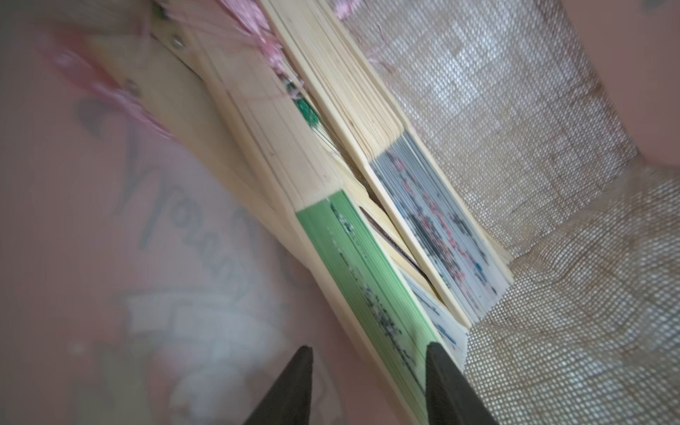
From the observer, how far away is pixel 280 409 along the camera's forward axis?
62 millimetres

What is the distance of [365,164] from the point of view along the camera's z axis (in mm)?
127

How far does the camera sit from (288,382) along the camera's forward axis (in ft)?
0.23

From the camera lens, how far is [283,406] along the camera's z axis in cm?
6.3

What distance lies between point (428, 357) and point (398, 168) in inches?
3.60

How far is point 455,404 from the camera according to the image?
0.06 m

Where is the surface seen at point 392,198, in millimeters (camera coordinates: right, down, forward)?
(27, -10, 134)

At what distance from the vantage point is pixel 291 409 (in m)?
0.07

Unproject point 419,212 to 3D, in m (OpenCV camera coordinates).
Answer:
(0.044, -0.003, 0.143)

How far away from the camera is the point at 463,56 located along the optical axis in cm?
16.1

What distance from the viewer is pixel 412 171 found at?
0.15 m

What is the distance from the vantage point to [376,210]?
0.13 m

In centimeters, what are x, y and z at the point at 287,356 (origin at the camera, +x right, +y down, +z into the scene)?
(-3.0, 6.8, 12.5)
